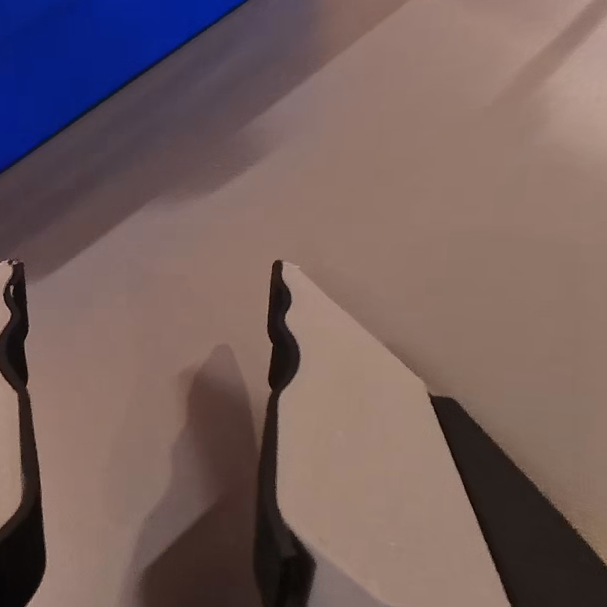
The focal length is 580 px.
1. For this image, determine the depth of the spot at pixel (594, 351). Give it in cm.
19.5 centimeters
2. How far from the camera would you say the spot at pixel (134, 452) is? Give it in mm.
168 millimeters
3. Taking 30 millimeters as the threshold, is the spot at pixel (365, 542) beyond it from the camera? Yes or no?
yes
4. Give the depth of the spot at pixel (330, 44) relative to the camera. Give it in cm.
27.7 centimeters
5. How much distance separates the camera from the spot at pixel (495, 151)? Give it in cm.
24.0 centimeters
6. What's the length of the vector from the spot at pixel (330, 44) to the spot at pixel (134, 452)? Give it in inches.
8.0 inches
